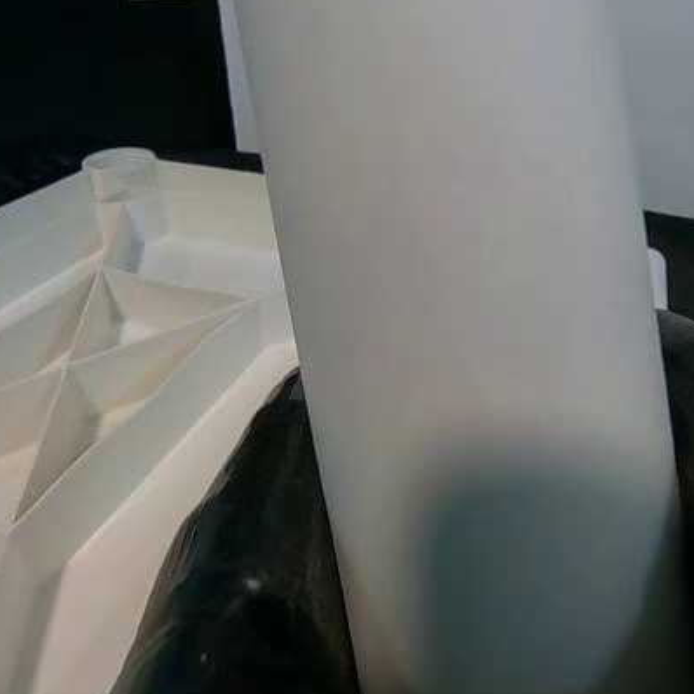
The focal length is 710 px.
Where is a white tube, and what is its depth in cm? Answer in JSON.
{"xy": [426, 13], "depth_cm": 5.5}
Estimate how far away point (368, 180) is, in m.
0.057
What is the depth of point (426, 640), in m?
0.060
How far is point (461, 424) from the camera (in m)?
0.057
